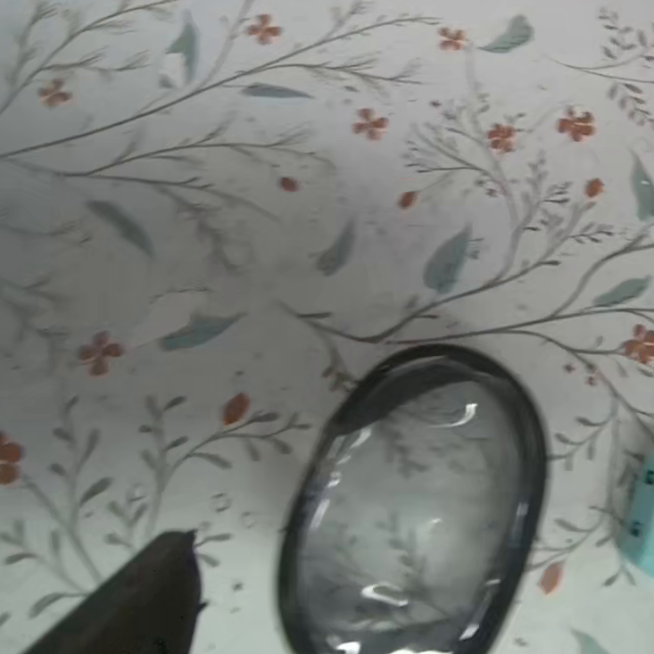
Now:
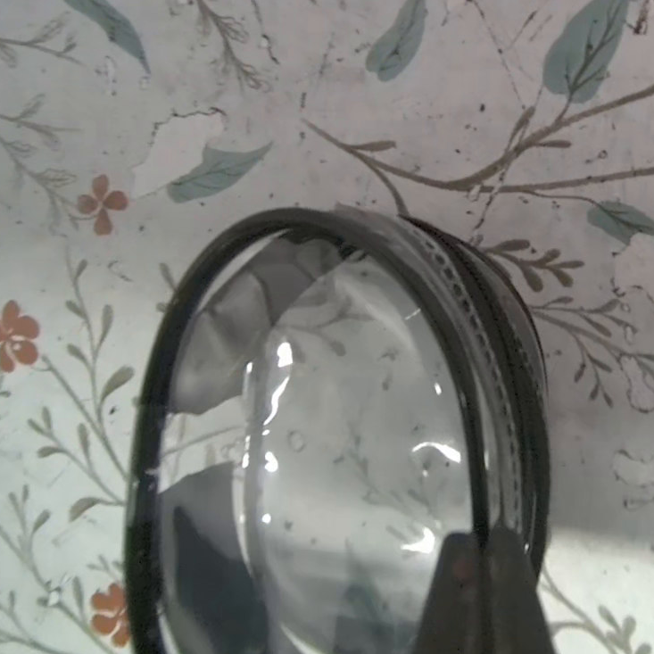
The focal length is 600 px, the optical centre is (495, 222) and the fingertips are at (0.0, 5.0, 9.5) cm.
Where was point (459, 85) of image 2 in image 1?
[374, 280]
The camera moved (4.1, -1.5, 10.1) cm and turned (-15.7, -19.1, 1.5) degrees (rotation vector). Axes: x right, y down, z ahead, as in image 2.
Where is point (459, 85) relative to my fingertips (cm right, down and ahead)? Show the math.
Same point in image 1: (374, 280)
Lens distortion: small
With the camera's turn undone = (374, 280) rotated by (15.7, 19.1, -1.5) degrees = (577, 113)
Parallax in x = 577 - 459 = 118 px
Pixels from centre = 577 - 495 = 82 px
Depth = (focal length * move right - pixels from centre * move ahead) / parallax = (600 * 4.1 - 82 * 10.1) / 118 = (2460 - 828.2) / 118 = 1631.8 / 118 = 13.8 cm
Right of the camera: about -0.8 cm
Down from the camera: about -3.0 cm
From the fingertips = (right, down, depth) - fingertips = (-0.8, -3.0, 13.8) - (0.0, 5.0, 9.5) = (-0.8, -8.0, 4.3) cm
Between the fingers? no
